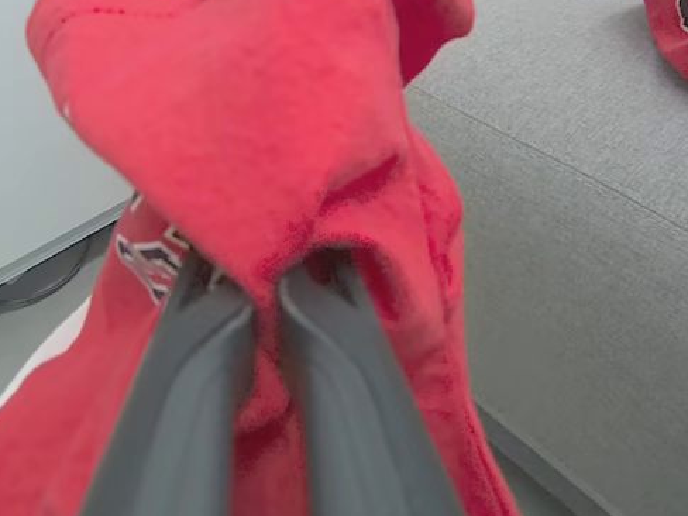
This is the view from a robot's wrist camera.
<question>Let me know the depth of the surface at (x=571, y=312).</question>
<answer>453 mm</answer>
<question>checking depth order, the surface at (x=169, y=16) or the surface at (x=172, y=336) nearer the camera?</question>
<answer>the surface at (x=172, y=336)</answer>
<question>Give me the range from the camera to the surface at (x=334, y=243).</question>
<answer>84 mm</answer>
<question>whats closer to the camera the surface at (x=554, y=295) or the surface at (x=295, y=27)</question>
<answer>the surface at (x=295, y=27)</answer>
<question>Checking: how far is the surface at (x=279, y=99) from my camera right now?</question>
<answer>82 mm</answer>
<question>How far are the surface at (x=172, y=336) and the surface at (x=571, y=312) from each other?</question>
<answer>410 mm</answer>
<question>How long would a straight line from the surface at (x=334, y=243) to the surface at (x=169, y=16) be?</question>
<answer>53 mm</answer>
